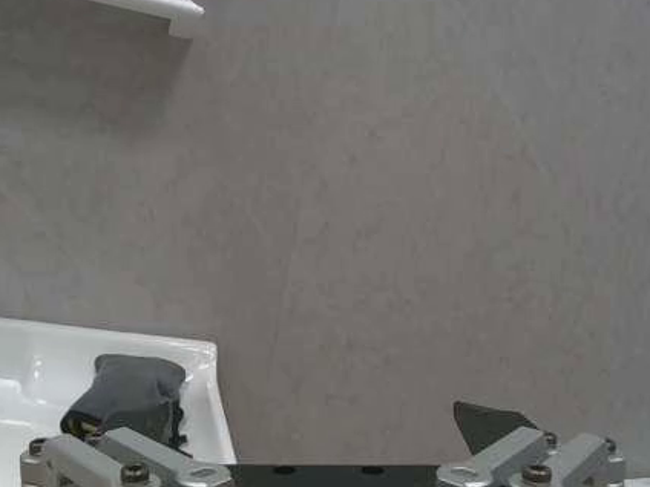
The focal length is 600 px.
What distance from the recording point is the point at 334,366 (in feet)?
2.69

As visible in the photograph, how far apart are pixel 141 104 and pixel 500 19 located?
1.547 feet

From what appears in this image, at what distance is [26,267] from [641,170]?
0.85 metres

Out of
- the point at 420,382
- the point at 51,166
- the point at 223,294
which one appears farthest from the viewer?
the point at 420,382

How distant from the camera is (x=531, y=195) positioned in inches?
33.77

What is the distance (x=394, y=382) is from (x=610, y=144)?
1.490ft

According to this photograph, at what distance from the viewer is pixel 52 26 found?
65.8cm

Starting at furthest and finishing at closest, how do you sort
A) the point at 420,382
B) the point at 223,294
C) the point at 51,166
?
the point at 420,382, the point at 223,294, the point at 51,166

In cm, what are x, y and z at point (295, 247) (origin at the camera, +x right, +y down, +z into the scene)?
(-4.0, 0.6, 77.8)

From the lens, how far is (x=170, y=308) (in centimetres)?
74.5

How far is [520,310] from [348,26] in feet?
1.51

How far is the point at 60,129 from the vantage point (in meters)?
0.68

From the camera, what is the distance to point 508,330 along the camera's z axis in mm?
882

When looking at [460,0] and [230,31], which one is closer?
[230,31]

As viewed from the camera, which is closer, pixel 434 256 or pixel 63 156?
pixel 63 156

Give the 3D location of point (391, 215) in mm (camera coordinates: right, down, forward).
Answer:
(86, -37, 807)

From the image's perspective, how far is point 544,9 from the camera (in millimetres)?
822

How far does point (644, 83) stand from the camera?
0.88 m

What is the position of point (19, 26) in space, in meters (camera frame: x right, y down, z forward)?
(-0.338, -0.240, 0.649)

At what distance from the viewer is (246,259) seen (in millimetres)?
763

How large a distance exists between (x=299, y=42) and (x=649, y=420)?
0.80 meters

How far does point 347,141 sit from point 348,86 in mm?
68
